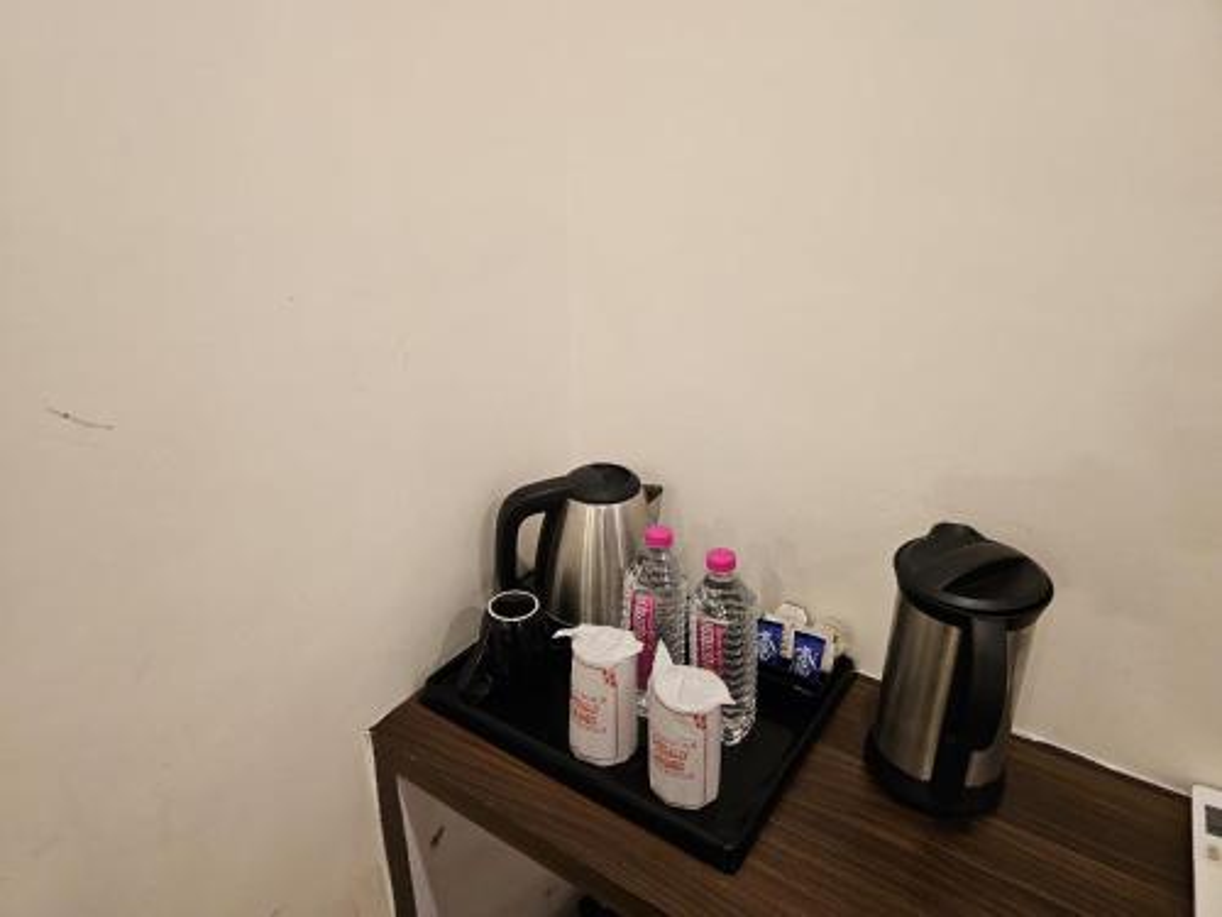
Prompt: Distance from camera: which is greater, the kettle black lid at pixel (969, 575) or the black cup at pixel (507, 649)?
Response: the black cup

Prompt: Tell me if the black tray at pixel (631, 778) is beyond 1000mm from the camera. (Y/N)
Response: N

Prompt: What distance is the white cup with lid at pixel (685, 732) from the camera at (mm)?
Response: 720mm

